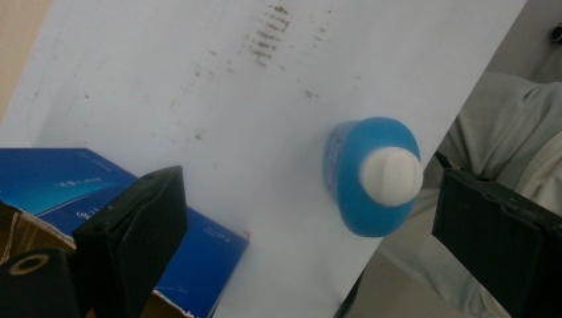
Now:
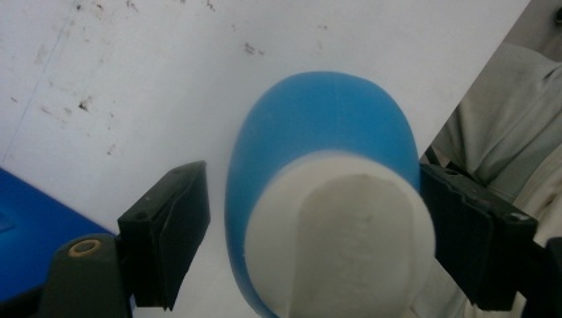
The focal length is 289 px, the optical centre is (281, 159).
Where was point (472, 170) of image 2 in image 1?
[478, 172]
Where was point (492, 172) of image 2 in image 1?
[494, 173]
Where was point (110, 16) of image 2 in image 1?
[217, 78]
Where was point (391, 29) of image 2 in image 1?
[402, 76]
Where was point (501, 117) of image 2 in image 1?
[494, 129]
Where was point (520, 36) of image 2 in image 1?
[519, 55]
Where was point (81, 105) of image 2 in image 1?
[197, 136]
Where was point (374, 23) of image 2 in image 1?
[390, 73]
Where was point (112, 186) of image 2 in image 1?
[216, 190]
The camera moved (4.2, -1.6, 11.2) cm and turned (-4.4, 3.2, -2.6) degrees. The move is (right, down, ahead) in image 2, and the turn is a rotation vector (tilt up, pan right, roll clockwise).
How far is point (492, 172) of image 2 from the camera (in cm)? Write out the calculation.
In image 1: (494, 173)
Lens distortion: small
Corrected for the turn = (494, 173) rotated by (4.4, -3.2, 2.6) degrees = (469, 160)
Disparity in x = 469 - 492 = -23 px
Pixels from centre = 469 - 281 = 188 px
Depth = (focal length * move right - pixels from centre * move ahead) / disparity = (289 * 4.2 - 188 * 11.2) / (-23) = (1213.8 - 2105.6) / (-23) = -891.8 / (-23) = 38.8 cm
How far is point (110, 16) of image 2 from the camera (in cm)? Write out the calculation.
In image 1: (217, 78)
Lens distortion: small
Corrected for the turn = (217, 78) rotated by (4.4, -3.2, 2.6) degrees = (202, 49)
Disparity in x = 202 - 110 = 92 px
Pixels from centre = 202 - 281 = -79 px
Depth = (focal length * move right - pixels from centre * move ahead) / disparity = (289 * 4.2 - (-79) * 11.2) / 92 = (1213.8 - (-884.8)) / 92 = 2098.6 / 92 = 22.8 cm
